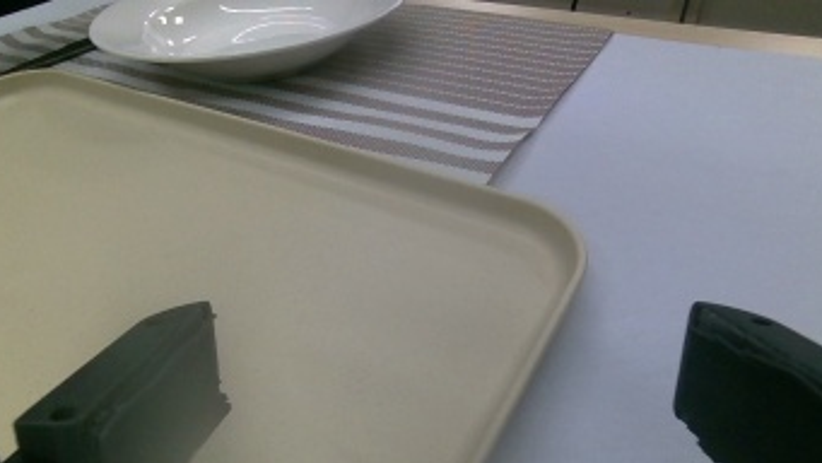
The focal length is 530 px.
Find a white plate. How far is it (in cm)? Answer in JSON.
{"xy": [235, 39], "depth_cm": 37.9}
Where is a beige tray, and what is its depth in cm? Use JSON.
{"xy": [100, 203], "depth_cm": 23.6}
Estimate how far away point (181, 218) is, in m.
0.223
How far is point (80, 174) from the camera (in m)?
0.255
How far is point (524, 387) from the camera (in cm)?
14.4
